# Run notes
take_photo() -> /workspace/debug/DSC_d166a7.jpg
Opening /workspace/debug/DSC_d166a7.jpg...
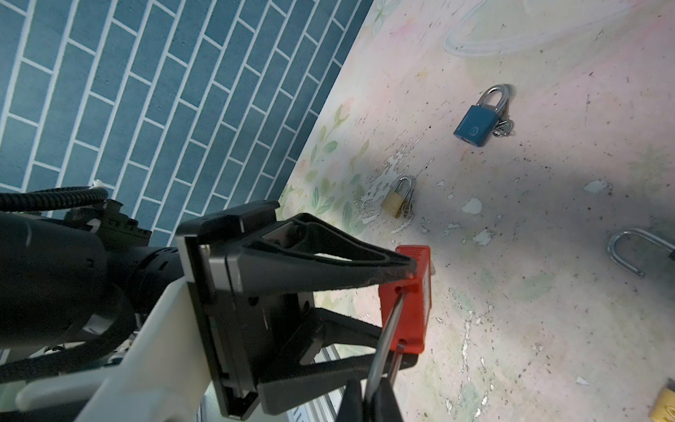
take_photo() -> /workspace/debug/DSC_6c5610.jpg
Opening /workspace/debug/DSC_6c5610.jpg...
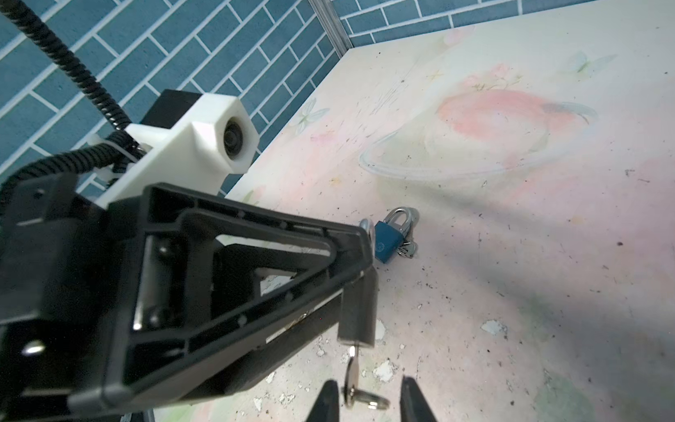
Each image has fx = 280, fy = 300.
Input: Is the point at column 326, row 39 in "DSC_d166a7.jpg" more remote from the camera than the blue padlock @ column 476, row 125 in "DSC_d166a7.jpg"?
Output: Yes
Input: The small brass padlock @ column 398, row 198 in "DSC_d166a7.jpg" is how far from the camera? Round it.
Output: 0.36 m
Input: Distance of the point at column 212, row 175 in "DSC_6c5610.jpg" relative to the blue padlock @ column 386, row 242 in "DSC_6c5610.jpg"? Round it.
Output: 0.18 m
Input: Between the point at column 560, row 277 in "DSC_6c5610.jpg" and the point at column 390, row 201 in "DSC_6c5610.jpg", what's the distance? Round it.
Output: 0.19 m
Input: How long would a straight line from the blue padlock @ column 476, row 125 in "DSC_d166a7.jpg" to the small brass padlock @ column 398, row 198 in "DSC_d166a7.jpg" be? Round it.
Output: 0.12 m
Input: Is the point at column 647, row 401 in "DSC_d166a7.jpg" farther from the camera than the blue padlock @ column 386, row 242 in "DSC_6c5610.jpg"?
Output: No
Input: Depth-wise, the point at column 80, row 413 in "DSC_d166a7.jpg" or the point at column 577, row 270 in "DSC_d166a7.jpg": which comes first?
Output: The point at column 80, row 413 in "DSC_d166a7.jpg"
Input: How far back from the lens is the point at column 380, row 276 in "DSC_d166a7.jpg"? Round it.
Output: 0.12 m
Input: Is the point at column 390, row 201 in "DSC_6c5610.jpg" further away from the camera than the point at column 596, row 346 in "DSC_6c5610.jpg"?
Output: Yes
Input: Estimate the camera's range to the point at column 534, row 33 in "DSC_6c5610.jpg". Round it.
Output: 0.36 m
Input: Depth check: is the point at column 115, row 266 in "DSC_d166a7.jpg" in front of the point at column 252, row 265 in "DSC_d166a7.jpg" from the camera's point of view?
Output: No
